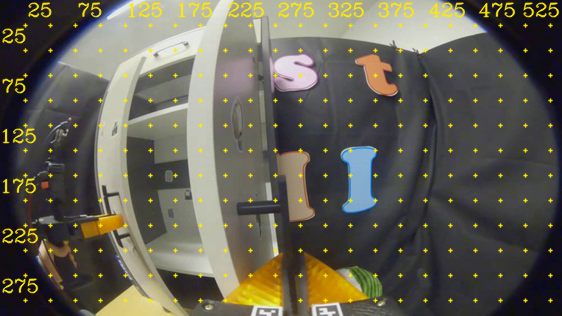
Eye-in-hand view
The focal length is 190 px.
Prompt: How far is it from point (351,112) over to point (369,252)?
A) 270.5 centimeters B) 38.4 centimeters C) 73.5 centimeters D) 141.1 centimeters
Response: C

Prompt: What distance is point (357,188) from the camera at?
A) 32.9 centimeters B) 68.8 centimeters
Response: B

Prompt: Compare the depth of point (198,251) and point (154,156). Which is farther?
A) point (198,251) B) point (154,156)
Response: B

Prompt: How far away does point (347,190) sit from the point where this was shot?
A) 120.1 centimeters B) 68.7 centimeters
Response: B

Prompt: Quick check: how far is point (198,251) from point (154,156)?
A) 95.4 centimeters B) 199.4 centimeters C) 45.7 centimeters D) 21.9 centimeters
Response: C

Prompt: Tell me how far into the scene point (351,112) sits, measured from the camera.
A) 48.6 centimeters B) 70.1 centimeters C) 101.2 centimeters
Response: B

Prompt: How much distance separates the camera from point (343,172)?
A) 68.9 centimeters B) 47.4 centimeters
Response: A

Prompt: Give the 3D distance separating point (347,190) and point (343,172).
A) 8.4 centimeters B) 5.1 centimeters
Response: A

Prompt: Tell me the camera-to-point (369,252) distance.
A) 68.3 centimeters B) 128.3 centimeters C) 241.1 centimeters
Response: A

